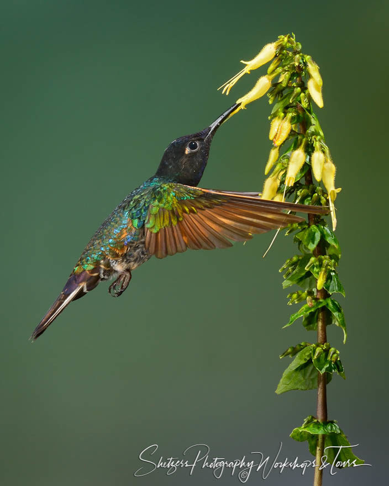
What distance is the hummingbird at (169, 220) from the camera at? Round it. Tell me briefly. From where the picture was taken, the hummingbird at (169, 220) is about 30 cm away.
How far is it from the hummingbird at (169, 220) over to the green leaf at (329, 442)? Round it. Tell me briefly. The hummingbird at (169, 220) and the green leaf at (329, 442) are 9 cm apart.
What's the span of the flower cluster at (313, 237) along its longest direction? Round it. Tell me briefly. The object referred to as the flower cluster at (313, 237) is roughly 14 cm long.
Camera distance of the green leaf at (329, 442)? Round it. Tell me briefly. The camera sees the green leaf at (329, 442) at a depth of 28 cm.
